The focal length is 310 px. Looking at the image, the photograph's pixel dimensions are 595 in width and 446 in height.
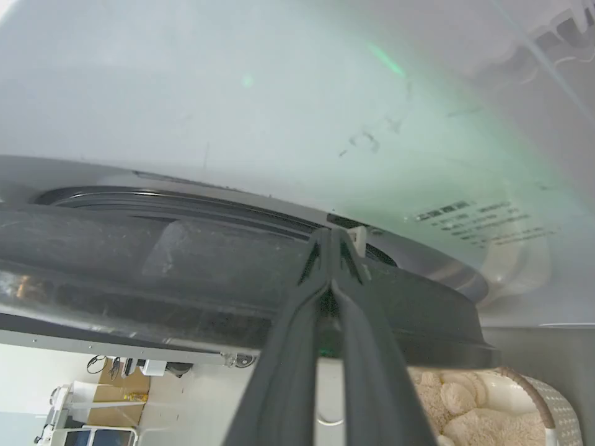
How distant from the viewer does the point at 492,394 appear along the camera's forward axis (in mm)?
466

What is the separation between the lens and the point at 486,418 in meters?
0.423

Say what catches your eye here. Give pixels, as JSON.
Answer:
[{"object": "small white catch", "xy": [356, 235]}]

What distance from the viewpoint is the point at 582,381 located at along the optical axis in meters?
0.387

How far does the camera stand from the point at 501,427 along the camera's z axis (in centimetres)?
40.0

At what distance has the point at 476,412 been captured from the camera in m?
0.440

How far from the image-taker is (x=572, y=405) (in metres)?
0.390

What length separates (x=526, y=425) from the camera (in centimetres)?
37.8
